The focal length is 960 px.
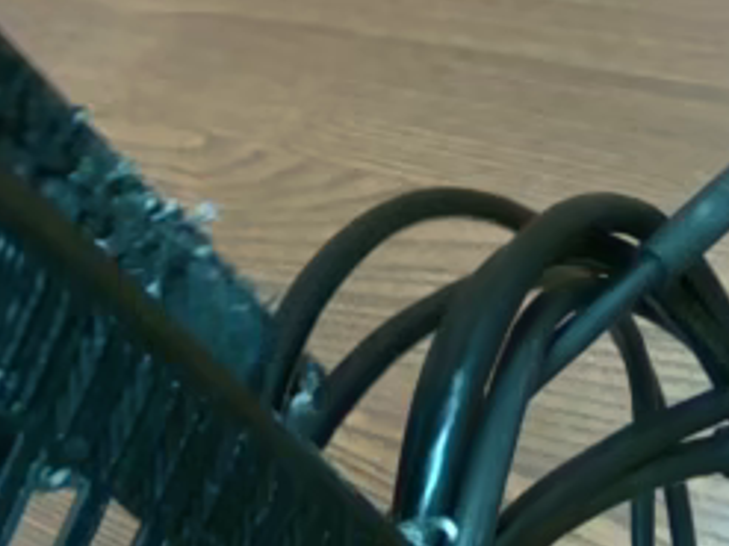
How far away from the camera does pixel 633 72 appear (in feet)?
1.548

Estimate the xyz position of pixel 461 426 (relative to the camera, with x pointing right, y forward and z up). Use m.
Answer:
(0.010, 0.091, -0.015)

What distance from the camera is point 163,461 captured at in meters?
0.060

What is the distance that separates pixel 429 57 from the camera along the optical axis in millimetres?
523

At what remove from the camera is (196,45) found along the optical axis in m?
0.591

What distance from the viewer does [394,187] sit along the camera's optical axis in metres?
0.483

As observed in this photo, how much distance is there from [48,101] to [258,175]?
41.5cm

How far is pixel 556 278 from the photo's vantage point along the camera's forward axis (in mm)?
109

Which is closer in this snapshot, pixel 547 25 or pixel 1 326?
pixel 1 326

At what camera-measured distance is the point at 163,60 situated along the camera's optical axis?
0.592m

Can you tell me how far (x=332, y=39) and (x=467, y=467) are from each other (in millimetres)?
488

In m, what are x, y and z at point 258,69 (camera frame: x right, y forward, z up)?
(-0.059, 0.563, 0.116)

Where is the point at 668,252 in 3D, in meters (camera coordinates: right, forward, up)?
(0.036, 0.111, 0.002)

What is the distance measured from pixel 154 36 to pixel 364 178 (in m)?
0.197

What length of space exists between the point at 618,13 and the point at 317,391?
0.431m

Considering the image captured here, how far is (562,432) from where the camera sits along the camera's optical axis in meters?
0.386

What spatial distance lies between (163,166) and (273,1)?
126 mm

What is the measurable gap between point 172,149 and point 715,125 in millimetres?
292

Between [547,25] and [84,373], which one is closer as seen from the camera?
[84,373]

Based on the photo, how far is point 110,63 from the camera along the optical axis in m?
0.607

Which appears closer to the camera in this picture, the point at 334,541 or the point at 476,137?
the point at 334,541
